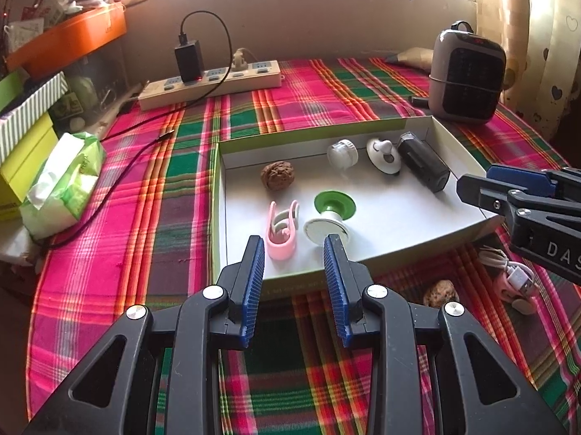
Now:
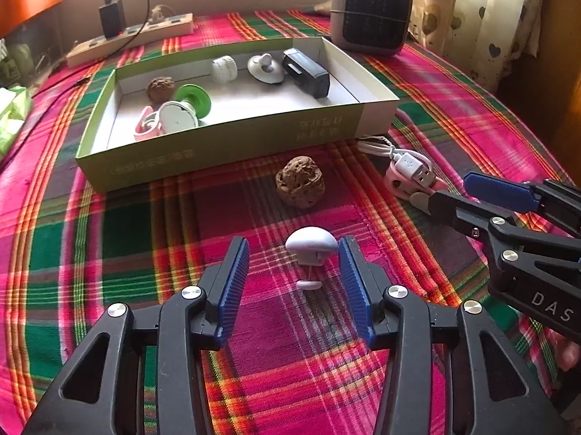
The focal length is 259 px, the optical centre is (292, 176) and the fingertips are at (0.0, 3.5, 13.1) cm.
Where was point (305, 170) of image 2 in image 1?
[450, 299]
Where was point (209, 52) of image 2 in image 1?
[325, 132]
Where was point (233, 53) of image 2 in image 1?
[349, 134]
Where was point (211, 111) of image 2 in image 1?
[352, 216]
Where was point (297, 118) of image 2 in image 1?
[440, 241]
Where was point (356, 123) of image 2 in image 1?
[478, 232]
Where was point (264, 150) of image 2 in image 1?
[404, 265]
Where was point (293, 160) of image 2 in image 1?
[441, 288]
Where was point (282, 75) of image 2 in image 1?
[400, 163]
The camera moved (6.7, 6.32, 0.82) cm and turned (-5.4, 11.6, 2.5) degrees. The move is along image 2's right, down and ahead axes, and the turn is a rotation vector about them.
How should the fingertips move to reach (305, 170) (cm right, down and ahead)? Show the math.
Same point in image 1: (450, 299)
Lens distortion: too large to triangulate
Depth by eye ≈ 14.4 cm
Right of the camera = (x − centre x) × depth ÷ focal length = (305 − 292) × 14.4 ÷ 259 = 0.7 cm
Down from the camera = (y − centre y) × depth ÷ focal length = (170 − 176) × 14.4 ÷ 259 = -0.3 cm
From the fingertips = (right, down, depth) − fingertips = (0.7, -0.3, 14.4) − (0.0, 3.5, 13.1) = (0.7, -3.8, 1.3) cm
Between the fingers? no
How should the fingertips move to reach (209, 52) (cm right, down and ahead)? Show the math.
Same point in image 1: (325, 132)
Lens distortion: too large to triangulate
Depth by eye ≈ 24.2 cm
Right of the camera ≈ -8.8 cm
Down from the camera ≈ -13.2 cm
From the fingertips = (right, down, depth) − fingertips = (-8.8, -13.2, 24.2) − (0.0, 3.5, 13.1) = (-8.8, -16.7, 11.1) cm
Between the fingers? no
